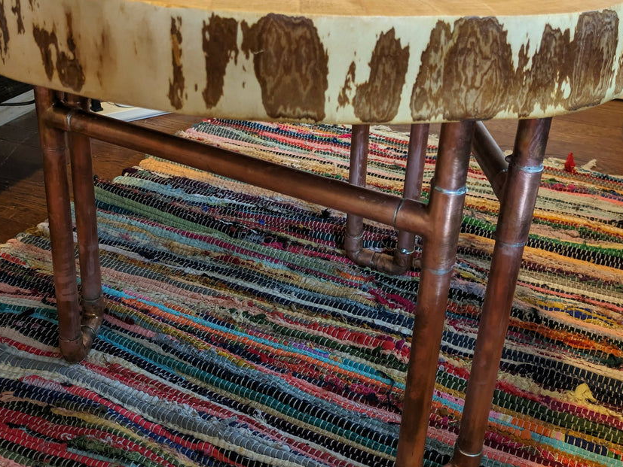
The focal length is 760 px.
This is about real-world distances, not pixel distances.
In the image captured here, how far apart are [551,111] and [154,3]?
0.92 feet

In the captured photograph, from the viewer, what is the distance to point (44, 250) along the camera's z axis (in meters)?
1.15

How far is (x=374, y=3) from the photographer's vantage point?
490mm

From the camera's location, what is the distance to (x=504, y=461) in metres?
0.84

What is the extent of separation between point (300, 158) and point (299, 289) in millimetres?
463

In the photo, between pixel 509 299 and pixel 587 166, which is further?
pixel 587 166

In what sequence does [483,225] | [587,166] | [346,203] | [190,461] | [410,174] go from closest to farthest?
1. [346,203]
2. [190,461]
3. [410,174]
4. [483,225]
5. [587,166]

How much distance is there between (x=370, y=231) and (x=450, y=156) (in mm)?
694

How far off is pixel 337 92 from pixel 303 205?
860 mm

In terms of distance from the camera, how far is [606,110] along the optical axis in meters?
1.89

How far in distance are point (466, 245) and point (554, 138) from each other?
0.57 meters

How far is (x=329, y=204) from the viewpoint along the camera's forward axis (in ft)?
2.16

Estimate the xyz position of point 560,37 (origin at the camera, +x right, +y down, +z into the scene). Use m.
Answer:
(0.16, -0.13, 0.51)

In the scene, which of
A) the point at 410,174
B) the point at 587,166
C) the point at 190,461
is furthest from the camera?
the point at 587,166

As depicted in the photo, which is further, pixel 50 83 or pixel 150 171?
pixel 150 171

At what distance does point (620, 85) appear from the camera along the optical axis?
0.56 metres

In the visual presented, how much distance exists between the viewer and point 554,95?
526 mm

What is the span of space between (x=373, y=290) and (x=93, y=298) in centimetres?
40

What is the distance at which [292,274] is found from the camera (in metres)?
1.14

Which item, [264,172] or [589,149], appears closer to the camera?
[264,172]

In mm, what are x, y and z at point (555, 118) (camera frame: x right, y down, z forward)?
(590, -280, 1867)

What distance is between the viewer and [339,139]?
1616 millimetres

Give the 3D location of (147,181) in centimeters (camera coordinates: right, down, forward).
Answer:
(-30, -10, 138)
